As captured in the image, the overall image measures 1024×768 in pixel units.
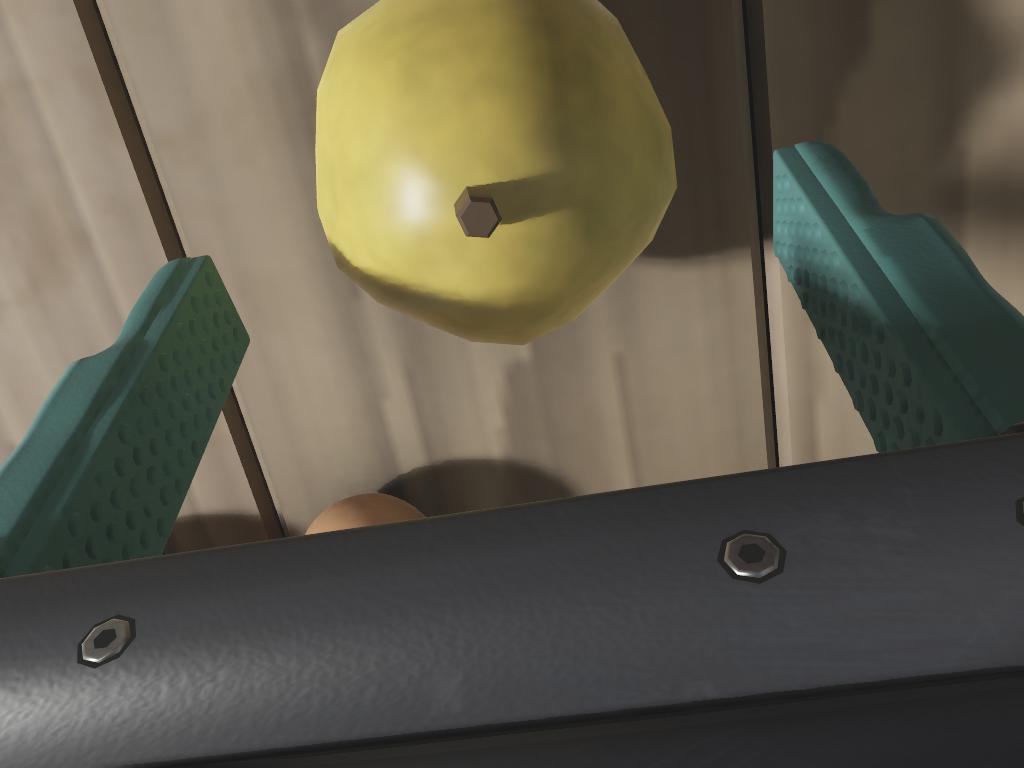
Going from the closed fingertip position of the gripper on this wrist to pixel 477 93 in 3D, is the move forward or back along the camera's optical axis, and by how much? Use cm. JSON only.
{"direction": "back", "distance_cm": 2.4}

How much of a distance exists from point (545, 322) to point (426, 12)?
0.057 m

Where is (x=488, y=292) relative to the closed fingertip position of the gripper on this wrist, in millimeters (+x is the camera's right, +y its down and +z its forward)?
(0, 9, -12)

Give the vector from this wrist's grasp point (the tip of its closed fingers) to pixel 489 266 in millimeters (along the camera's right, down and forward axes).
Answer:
(0, 5, -17)

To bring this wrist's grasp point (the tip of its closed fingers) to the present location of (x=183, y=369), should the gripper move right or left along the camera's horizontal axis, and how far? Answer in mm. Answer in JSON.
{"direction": "left", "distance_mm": 50}

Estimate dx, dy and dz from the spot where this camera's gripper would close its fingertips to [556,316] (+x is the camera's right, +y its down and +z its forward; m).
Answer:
(0.012, 0.012, 0.003)

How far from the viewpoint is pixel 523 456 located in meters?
0.237

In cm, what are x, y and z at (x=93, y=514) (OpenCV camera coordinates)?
(-5.4, 1.7, 10.5)

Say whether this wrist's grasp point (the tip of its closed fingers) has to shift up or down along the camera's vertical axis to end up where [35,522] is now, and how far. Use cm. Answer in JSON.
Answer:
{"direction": "down", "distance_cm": 4.1}

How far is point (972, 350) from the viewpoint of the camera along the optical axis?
0.294 ft

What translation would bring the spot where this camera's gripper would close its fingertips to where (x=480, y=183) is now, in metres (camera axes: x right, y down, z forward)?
(-0.001, -0.007, -0.024)

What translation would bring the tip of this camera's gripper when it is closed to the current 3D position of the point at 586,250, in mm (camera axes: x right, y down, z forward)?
(16, 2, -11)

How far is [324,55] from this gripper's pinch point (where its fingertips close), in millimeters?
81

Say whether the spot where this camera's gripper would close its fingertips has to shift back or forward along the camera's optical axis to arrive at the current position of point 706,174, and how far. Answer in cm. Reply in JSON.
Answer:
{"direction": "forward", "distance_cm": 5.2}

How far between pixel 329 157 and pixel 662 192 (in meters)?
0.060

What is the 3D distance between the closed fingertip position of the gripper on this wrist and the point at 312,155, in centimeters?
7.8

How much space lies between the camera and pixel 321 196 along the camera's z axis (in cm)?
15.2

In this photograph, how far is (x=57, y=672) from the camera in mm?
64

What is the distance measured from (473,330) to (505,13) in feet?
0.177

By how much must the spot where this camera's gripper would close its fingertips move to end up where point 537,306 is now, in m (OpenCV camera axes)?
(0.008, 0.011, -0.005)
